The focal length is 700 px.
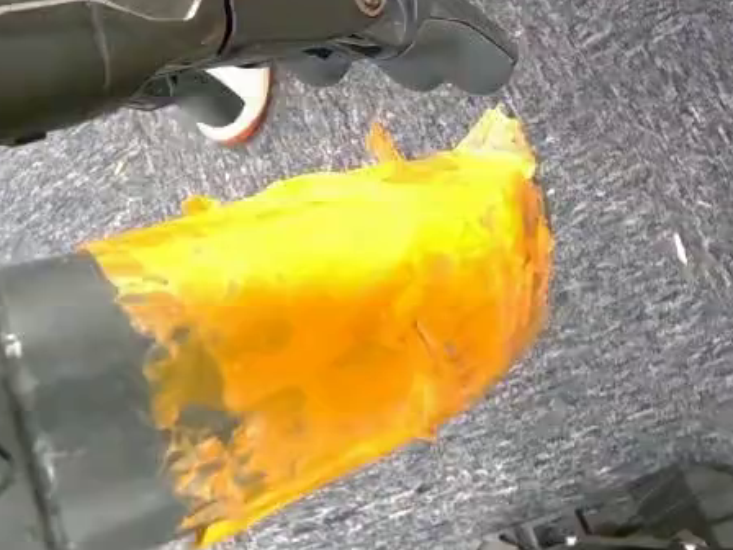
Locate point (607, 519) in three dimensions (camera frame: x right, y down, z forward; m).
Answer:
(0.202, 0.206, 0.603)

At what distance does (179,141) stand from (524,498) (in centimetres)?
55.1

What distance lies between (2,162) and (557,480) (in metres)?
0.83

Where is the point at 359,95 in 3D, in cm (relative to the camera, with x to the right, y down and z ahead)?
(-0.9, -19.0, 73.8)

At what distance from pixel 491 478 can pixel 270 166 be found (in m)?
0.40

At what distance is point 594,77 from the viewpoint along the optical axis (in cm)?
64.3

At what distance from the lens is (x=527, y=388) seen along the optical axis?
64.8 centimetres

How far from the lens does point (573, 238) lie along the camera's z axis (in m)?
0.64

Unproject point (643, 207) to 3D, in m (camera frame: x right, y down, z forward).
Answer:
(0.240, -0.059, 0.618)

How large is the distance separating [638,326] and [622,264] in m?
0.06

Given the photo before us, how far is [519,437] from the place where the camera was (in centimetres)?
64.7

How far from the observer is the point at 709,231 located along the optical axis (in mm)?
595

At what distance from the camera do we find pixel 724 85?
0.60 meters

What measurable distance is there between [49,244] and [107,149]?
150 mm

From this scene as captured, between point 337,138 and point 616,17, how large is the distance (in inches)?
11.49

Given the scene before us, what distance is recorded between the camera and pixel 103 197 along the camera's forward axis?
0.87 m

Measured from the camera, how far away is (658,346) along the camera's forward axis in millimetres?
604

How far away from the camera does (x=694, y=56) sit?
24.01 inches
